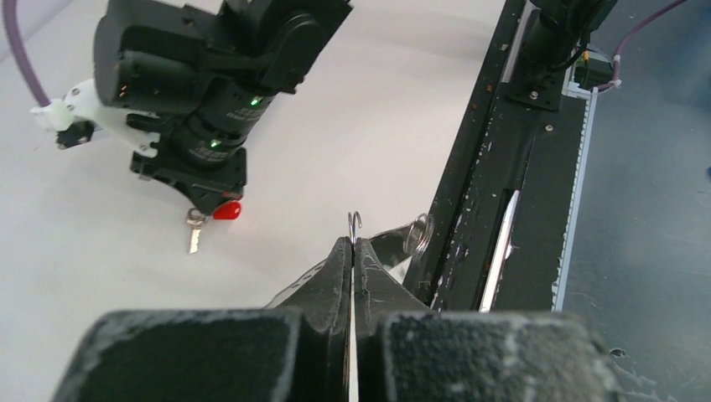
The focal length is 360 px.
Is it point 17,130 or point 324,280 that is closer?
point 324,280

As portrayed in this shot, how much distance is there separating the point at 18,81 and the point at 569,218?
0.803m

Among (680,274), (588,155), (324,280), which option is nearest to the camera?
(324,280)

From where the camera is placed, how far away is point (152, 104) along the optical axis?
234 mm

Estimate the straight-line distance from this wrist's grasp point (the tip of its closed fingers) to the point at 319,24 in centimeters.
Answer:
16.4

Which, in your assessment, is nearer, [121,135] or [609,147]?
[121,135]

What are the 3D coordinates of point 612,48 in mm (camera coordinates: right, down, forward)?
(387, -233, 541)

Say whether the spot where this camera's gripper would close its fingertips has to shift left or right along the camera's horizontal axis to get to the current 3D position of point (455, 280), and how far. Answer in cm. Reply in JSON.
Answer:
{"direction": "right", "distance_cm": 10.9}

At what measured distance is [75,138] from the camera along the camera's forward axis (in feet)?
0.922

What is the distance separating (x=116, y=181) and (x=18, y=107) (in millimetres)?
223

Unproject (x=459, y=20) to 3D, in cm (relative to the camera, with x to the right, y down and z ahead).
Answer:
(16.7, -29.7, 58.4)

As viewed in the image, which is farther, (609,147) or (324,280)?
(609,147)

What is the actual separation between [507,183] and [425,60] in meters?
0.232

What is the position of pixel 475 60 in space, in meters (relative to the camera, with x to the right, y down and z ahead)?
(0.180, -0.215, 0.544)

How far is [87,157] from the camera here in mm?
482

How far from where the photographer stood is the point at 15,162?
48.1 centimetres

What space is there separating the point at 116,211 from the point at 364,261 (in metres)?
0.448

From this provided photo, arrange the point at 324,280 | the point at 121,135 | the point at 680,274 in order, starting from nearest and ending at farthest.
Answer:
the point at 324,280
the point at 121,135
the point at 680,274

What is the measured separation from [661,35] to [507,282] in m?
0.488

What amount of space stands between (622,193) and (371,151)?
310 mm

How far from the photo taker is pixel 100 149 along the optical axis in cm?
48.6

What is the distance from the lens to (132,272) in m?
0.409

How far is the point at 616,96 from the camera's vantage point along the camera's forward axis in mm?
500

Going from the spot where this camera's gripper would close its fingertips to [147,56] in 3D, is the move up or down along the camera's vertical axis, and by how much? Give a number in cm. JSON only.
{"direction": "up", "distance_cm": 10.7}

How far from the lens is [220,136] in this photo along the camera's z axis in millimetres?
302

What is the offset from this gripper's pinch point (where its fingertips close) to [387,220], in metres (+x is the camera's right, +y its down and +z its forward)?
(0.038, 0.004, 0.281)

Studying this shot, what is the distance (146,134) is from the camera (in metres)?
0.300
